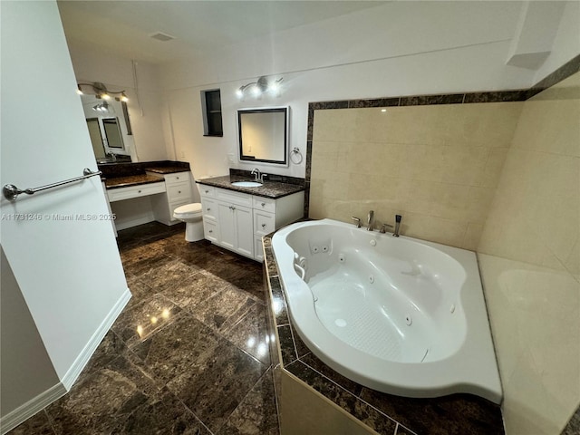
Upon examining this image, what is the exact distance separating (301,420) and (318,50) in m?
2.65

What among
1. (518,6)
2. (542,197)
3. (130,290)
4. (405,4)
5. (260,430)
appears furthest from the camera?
(130,290)

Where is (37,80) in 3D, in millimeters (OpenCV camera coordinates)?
(-1317, -716, 1149)

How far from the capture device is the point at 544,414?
0.59 m

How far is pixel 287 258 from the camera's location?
1636 mm

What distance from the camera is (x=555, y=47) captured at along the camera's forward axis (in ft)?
3.87

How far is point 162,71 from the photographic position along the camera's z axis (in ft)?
10.7

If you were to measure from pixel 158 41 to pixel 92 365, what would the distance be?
122 inches

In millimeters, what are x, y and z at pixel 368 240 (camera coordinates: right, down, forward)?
(742, 219, 2084)

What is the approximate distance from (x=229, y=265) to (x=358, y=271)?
4.67 ft

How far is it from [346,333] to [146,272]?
2.12 meters

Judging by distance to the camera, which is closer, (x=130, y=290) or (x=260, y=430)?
(x=260, y=430)

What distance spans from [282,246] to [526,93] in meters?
1.94

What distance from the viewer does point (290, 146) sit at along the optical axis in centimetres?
246

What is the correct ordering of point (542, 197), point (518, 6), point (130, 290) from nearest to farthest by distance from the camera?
point (542, 197) → point (518, 6) → point (130, 290)

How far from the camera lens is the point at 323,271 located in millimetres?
2160

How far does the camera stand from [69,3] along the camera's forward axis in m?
1.76

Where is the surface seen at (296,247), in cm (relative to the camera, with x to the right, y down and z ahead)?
(6, 29, 208)

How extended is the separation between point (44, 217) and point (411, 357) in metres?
2.25

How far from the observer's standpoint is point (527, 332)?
0.77m

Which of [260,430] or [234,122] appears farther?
[234,122]

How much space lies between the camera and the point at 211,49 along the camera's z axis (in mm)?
2676

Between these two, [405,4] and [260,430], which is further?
[405,4]
